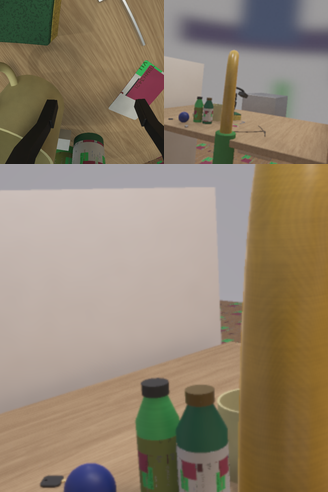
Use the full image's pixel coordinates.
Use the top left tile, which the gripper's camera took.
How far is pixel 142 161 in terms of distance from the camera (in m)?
0.28

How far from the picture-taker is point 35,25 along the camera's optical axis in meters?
0.11

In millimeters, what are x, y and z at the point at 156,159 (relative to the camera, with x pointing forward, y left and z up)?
(1674, -1102, -1149)

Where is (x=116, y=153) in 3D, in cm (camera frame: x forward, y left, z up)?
(25.7, -6.9, -14.6)

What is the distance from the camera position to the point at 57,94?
17.6cm

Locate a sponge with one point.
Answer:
(15, 21)

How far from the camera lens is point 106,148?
0.25m

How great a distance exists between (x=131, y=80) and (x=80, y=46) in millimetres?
77

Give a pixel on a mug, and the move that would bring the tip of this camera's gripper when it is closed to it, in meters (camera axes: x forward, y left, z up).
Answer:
(15, 114), offset (-0.016, 0.072, -0.008)

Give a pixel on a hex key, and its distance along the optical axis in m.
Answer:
(132, 20), 0.131 m

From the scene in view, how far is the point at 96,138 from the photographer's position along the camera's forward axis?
0.21 meters

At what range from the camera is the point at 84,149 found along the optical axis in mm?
196

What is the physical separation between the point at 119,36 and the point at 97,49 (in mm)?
28

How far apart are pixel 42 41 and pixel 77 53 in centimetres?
5.3

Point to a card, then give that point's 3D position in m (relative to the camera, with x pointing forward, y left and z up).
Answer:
(140, 88), at (0.177, -0.078, -0.009)

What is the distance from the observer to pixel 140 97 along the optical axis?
184mm

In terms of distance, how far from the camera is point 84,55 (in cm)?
15.8
